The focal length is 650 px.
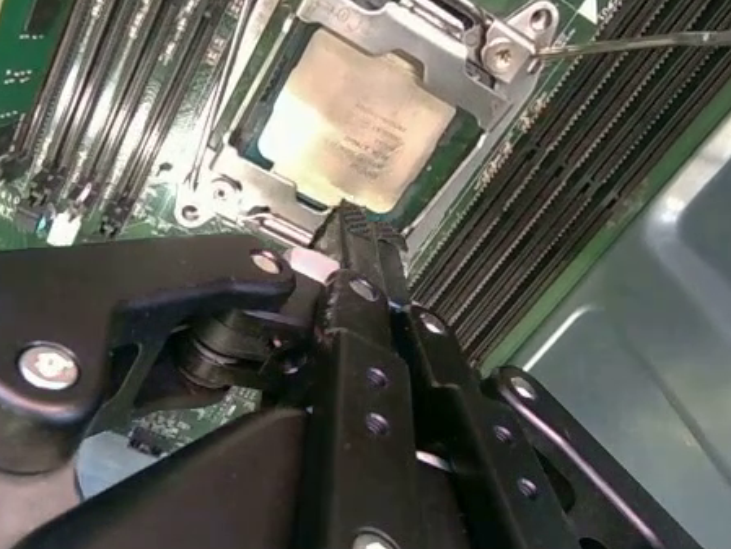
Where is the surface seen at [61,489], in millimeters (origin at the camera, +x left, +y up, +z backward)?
(32, -23, -66)

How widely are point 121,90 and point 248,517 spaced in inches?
5.36

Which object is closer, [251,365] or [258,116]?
[251,365]

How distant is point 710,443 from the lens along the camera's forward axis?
0.153 meters

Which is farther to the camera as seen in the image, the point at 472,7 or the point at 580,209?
the point at 580,209

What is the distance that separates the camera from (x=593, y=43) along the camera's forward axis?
0.565 ft

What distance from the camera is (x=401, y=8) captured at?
16.1 centimetres

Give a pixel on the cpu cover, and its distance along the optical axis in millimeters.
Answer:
(404,12), 161 millimeters

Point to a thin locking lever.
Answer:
(681, 36)

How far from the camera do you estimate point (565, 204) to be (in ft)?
0.647

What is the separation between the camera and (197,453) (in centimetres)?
7.2

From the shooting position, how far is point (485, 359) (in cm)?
22.4

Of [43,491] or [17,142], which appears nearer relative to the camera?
[43,491]

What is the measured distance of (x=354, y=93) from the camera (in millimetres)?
169

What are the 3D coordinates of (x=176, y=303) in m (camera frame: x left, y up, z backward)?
(0.027, -0.004, -0.091)

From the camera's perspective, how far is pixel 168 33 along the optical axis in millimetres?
162

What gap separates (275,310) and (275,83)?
0.081m

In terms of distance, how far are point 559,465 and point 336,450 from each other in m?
0.051
